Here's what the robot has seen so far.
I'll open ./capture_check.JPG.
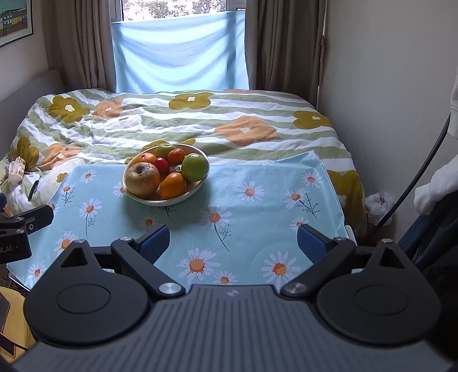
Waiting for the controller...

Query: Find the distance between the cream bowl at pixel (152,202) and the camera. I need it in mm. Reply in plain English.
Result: The camera is separated from the cream bowl at pixel (152,202) by 380 mm.
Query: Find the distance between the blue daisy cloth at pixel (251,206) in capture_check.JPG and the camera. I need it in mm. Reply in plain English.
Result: The estimated depth of the blue daisy cloth at pixel (251,206) in capture_check.JPG from the camera is 422 mm.
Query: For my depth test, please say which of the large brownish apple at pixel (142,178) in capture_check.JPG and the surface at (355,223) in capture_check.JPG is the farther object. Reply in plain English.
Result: Depth comparison of the large brownish apple at pixel (142,178) in capture_check.JPG and the surface at (355,223) in capture_check.JPG: the farther is the surface at (355,223) in capture_check.JPG.
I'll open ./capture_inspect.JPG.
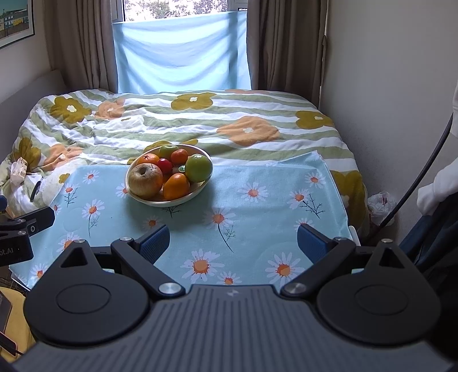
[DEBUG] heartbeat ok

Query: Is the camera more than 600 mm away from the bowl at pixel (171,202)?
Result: No
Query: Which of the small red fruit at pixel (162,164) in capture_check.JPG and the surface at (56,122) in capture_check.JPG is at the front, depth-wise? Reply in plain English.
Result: Comparing the small red fruit at pixel (162,164) in capture_check.JPG with the surface at (56,122) in capture_check.JPG, the nearer to the camera is the small red fruit at pixel (162,164) in capture_check.JPG.
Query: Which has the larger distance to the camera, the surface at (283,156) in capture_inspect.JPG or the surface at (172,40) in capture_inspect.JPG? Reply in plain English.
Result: Looking at the surface at (283,156) in capture_inspect.JPG and the surface at (172,40) in capture_inspect.JPG, the one further back is the surface at (172,40) in capture_inspect.JPG.
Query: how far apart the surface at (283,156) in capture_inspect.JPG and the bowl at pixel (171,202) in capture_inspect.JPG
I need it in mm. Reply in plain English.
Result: A straight line from the surface at (283,156) in capture_inspect.JPG to the bowl at pixel (171,202) in capture_inspect.JPG would be 564 mm long.
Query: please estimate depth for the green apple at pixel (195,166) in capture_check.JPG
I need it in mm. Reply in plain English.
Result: The estimated depth of the green apple at pixel (195,166) in capture_check.JPG from the camera is 407 mm.
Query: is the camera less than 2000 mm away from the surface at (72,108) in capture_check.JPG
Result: Yes
